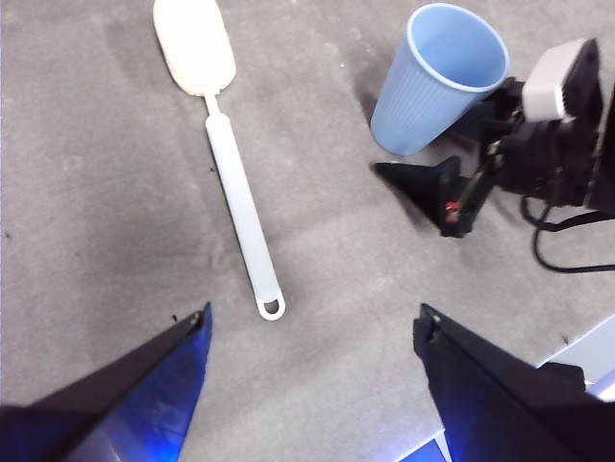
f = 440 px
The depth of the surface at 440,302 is 357 mm.
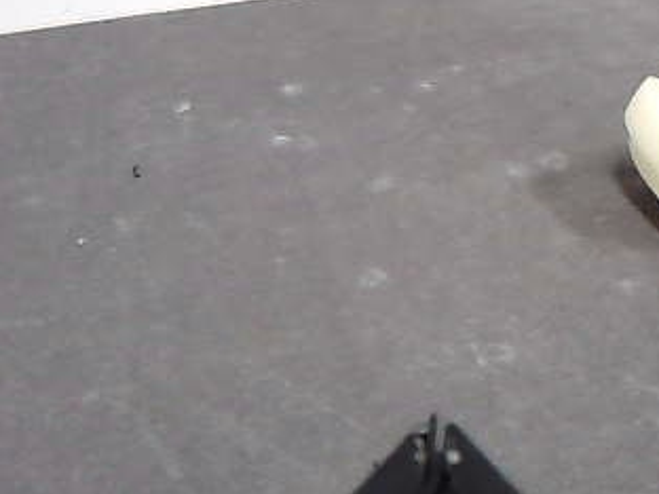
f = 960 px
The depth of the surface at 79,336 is 382 mm.
